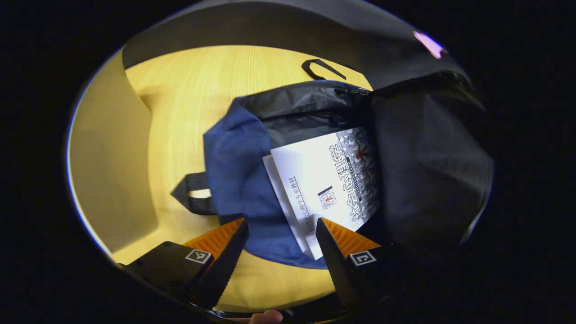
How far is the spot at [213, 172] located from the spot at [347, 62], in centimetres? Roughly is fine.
47 cm

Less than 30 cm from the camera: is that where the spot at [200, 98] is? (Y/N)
Y

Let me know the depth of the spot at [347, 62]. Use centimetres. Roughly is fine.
30 cm

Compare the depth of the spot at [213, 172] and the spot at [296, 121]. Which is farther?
the spot at [296, 121]

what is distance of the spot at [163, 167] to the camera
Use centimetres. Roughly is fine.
13 cm

